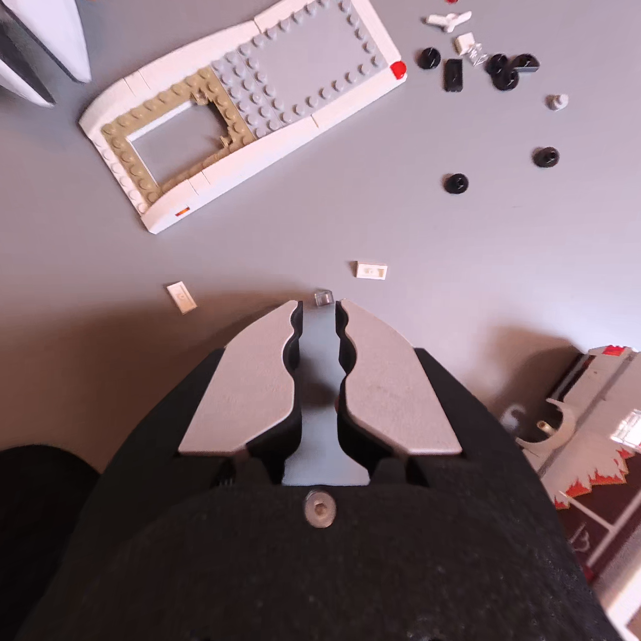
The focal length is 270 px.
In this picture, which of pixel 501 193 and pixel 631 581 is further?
pixel 501 193

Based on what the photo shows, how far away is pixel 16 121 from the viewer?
142 mm

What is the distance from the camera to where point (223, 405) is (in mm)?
74

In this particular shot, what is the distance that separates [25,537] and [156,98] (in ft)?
0.74

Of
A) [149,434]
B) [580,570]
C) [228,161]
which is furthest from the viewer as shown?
[228,161]

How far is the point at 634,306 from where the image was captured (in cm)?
15.7

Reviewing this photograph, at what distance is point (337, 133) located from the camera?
149 mm

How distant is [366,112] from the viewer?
0.15m

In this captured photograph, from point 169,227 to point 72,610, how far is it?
0.15 meters

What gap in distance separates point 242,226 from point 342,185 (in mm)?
60

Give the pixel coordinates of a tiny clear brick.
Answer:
(323, 298)

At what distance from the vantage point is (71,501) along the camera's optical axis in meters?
0.13

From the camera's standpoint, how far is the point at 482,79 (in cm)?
15.1

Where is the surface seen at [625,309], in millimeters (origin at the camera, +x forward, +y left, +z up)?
(157, -178, 6)

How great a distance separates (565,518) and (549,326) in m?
0.10

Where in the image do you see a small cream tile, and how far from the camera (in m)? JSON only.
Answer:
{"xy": [370, 269], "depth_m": 0.149}

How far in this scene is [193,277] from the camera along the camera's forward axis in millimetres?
147

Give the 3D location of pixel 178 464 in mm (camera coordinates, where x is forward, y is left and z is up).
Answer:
(60, 32, -32)

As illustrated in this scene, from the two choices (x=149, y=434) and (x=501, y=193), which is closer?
(x=149, y=434)
